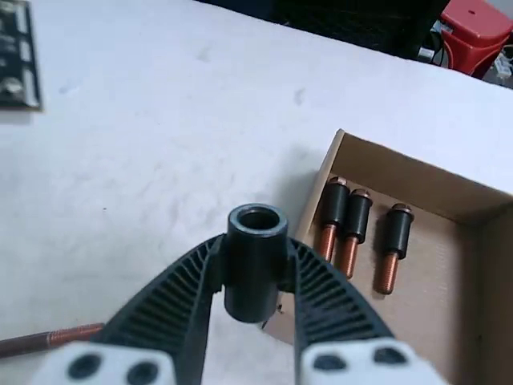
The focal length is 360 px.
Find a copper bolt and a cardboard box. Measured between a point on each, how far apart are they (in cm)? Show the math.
Copper bolt: at (385, 282), depth ~ 25.7 cm
Cardboard box: at (450, 308), depth ~ 26.3 cm
Difference across the image ~ 5.2 cm
Depth difference = 26.3 - 25.7 = 0.6 cm
Total distance = sqrt(difference across the image**2 + depth difference**2) = sqrt(5.2**2 + 0.6**2) = 5.2 cm
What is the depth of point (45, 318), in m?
0.218
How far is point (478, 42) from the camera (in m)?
1.120
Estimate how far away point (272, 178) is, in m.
0.307
